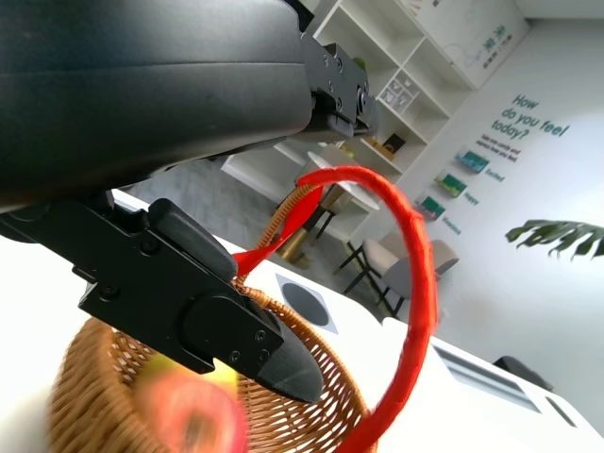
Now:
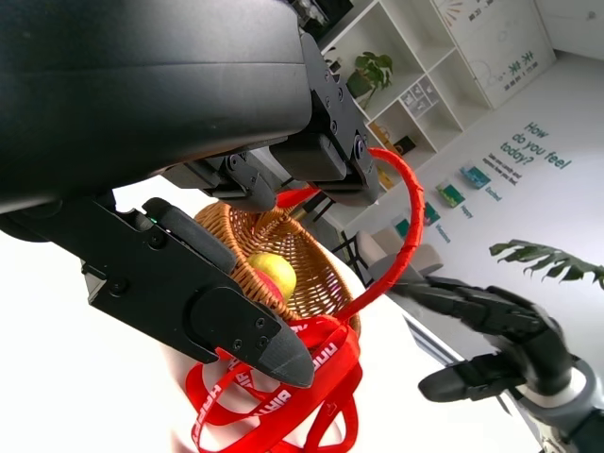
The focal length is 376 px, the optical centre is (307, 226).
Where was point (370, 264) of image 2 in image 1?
[383, 273]
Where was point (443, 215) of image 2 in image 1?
[447, 207]
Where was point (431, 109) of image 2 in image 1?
[414, 101]
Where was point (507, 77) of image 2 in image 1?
[483, 55]
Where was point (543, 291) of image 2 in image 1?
[569, 267]
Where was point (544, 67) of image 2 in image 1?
[518, 38]
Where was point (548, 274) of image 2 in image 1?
[577, 252]
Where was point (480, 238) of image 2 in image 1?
[491, 224]
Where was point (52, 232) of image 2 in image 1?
on the gripper
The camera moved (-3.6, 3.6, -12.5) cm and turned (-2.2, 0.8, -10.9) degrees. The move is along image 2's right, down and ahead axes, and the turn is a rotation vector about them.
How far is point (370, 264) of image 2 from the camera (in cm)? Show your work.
Same point in image 1: (383, 273)
Lens distortion: small
With the camera's turn undone = (383, 273) rotated by (2.2, -0.8, 10.9) degrees = (368, 271)
Parallax in y = 271 - 264 = 7 px, too small to triangulate
Depth by eye: about 295.6 cm
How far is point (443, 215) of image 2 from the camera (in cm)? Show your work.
Same point in image 1: (447, 207)
Lens distortion: small
With the camera's turn undone = (447, 207) rotated by (2.2, -0.8, 10.9) degrees = (444, 219)
Parallax in y = 219 - 215 = 4 px, too small to triangulate
Depth by eye: about 351.2 cm
